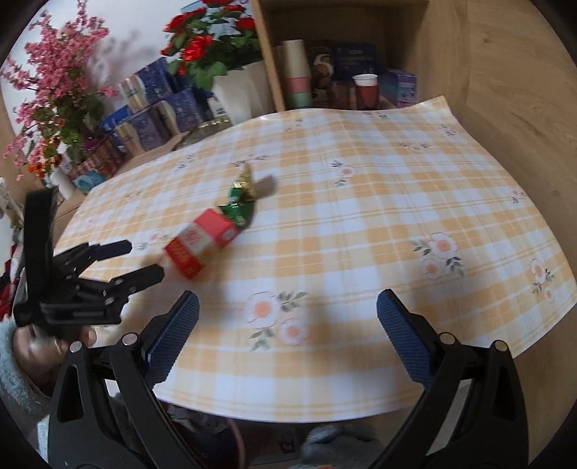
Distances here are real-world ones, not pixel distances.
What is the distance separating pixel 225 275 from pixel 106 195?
554 mm

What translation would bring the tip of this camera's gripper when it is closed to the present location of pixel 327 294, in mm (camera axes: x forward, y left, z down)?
(78, -37, 25)

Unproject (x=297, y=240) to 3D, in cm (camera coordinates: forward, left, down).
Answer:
(25.7, -1.0, 1.1)

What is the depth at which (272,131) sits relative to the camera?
478 millimetres

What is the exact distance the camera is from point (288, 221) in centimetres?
27.8

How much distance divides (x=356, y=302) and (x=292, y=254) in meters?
0.09

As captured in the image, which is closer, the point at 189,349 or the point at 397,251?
the point at 189,349

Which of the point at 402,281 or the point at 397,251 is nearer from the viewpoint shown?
the point at 402,281

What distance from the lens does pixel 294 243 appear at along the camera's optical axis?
0.837 ft

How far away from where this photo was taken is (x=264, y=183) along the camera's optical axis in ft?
1.12

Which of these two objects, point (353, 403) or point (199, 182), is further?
point (199, 182)

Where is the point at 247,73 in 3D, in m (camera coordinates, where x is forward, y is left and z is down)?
(0.435, 0.100, -0.382)

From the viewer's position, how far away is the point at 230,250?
0.27m

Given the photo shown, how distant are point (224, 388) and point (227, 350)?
0.04m

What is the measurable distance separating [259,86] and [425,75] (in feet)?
1.53

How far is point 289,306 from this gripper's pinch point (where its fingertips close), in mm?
85

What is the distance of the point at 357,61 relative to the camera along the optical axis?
1.908 feet

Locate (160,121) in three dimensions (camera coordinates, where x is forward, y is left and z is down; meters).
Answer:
(0.674, 0.495, -0.422)

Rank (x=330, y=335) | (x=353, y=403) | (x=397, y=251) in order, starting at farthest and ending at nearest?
(x=397, y=251) → (x=330, y=335) → (x=353, y=403)

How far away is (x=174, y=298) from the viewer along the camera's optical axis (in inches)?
9.11

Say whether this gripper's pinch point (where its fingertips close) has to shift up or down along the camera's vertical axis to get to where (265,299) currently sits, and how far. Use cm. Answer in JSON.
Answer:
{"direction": "down", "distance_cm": 3.2}

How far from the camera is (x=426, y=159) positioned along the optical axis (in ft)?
1.05

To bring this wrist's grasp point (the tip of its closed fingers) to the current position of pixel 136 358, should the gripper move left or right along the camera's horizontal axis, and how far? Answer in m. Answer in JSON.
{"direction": "left", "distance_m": 0.055}

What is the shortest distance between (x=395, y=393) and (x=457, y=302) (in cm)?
10.7

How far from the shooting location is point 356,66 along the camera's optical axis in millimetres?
595

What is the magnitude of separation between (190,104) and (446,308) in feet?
2.88

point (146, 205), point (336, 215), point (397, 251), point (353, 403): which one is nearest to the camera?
point (353, 403)
